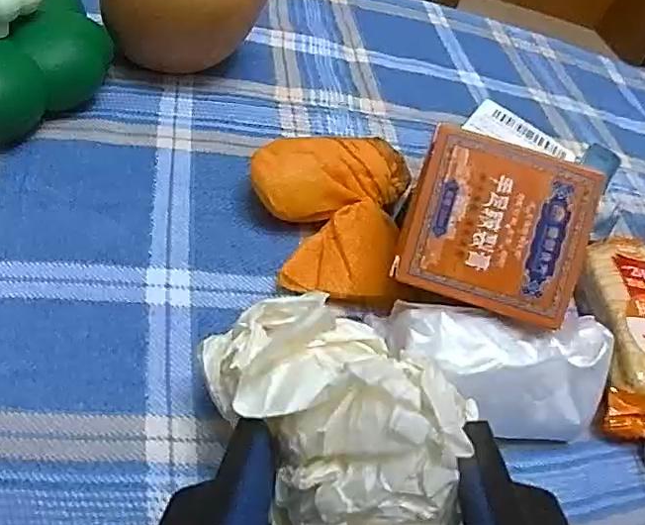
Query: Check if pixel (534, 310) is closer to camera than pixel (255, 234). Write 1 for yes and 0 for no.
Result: 1
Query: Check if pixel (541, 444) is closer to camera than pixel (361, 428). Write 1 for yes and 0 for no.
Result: 0
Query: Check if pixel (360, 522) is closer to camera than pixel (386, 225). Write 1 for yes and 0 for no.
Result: 1
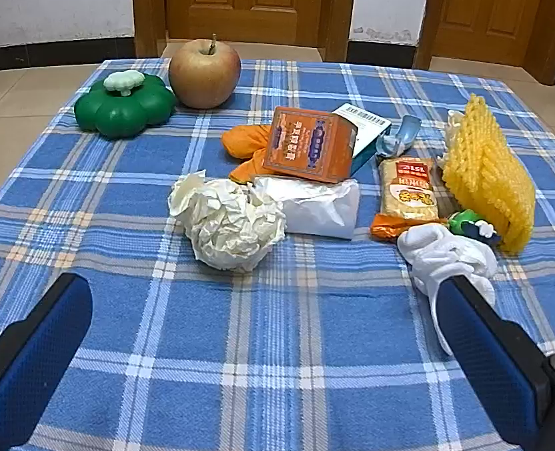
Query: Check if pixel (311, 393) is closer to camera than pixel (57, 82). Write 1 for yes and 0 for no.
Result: 1
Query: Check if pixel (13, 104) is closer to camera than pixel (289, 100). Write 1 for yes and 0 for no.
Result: 0
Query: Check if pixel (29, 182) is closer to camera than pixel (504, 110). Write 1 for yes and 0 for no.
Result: 1
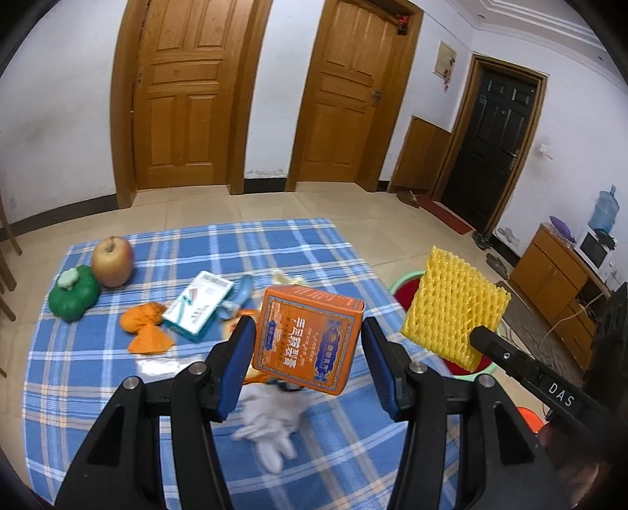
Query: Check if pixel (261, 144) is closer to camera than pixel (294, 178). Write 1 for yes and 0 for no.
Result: 1
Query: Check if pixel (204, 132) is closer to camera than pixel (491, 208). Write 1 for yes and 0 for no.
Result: 1
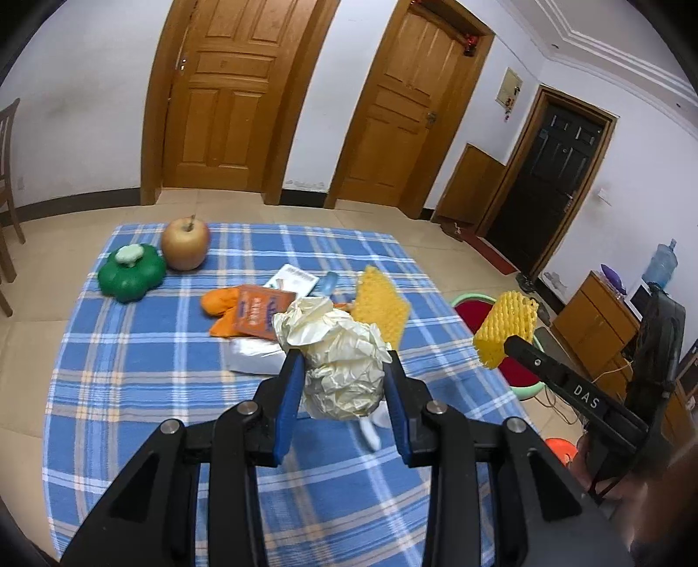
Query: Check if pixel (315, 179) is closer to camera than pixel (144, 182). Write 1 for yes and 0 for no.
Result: 0
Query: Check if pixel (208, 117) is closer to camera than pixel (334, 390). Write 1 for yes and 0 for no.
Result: 0
